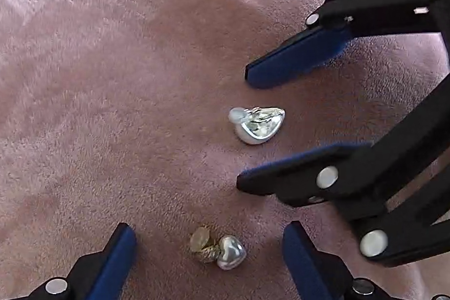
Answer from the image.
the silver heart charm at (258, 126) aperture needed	2.2 cm
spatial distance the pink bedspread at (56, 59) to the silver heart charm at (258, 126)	12.0 cm
